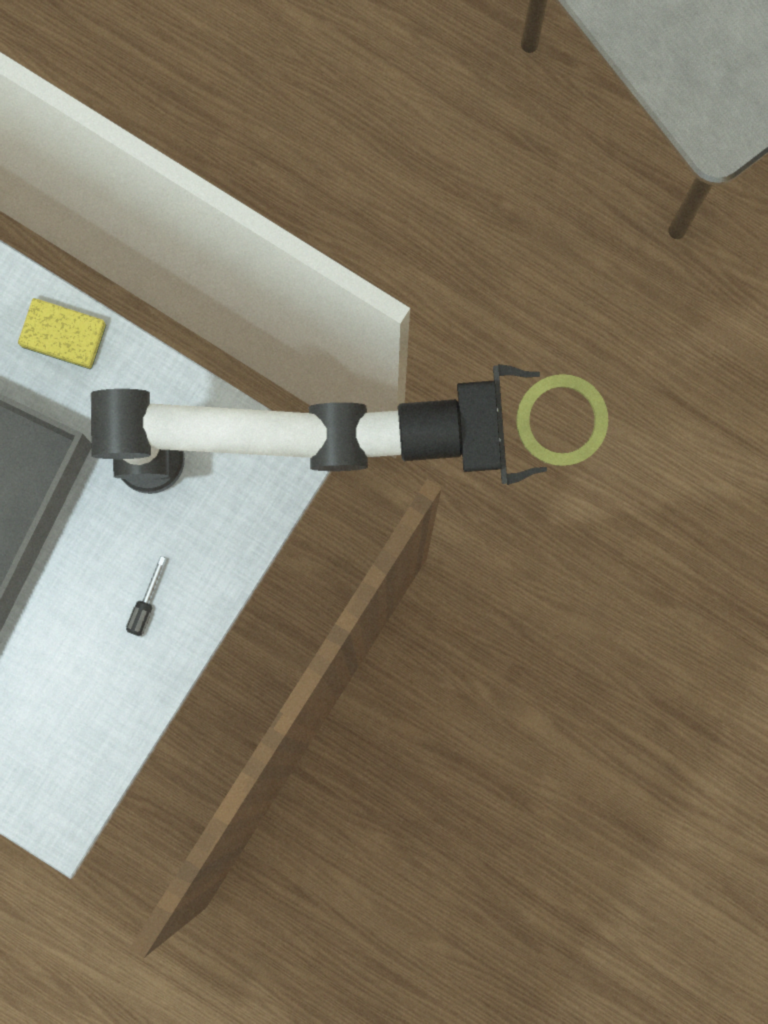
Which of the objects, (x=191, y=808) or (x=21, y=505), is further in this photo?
(x=191, y=808)

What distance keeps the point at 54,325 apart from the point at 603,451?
3.941 ft

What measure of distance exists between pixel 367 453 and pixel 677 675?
1.31 metres

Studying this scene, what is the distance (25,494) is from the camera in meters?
3.47

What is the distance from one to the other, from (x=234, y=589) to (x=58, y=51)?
52.27 inches

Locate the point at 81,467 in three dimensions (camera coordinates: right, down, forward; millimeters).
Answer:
(-377, -55, 3474)

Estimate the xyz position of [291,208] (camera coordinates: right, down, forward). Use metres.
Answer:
(-0.147, -0.481, 4.421)

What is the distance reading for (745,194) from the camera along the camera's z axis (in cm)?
442.3

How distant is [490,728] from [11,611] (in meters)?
1.11

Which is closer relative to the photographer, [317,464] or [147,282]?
[317,464]

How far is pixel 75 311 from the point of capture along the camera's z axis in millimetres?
3463

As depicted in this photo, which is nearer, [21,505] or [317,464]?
[317,464]

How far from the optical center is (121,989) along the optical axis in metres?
4.31

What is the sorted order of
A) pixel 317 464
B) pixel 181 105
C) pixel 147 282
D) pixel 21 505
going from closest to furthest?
pixel 317 464, pixel 21 505, pixel 147 282, pixel 181 105

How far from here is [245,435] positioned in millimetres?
3131

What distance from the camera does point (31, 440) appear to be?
3.48 m

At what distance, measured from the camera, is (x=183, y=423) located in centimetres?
311.1

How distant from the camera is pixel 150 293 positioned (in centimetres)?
425.0

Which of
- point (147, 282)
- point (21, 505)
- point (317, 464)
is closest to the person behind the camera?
point (317, 464)

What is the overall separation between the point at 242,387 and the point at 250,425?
49.93 inches

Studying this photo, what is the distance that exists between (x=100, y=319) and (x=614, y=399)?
1.18 meters

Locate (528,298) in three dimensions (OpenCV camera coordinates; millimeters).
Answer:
(228, -337, 4408)

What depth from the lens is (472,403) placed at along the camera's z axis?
3.16 m
